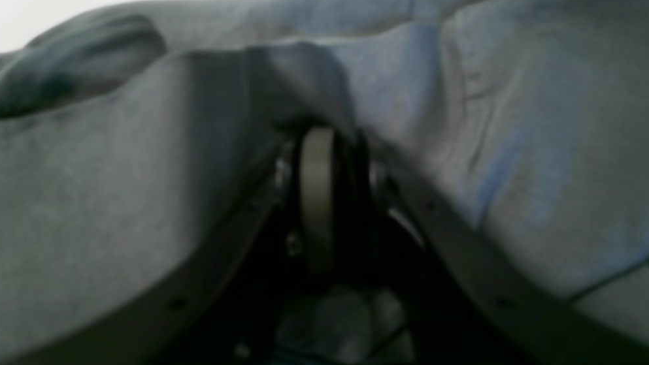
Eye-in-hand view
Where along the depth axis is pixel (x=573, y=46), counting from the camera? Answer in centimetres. 9.8 cm
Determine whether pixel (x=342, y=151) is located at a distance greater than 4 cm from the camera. yes
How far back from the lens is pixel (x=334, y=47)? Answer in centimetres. 10.5 cm
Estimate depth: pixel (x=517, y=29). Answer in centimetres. 10.1 cm
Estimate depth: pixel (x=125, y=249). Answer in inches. 3.8 in
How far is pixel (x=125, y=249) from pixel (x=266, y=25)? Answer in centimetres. 7.7 cm
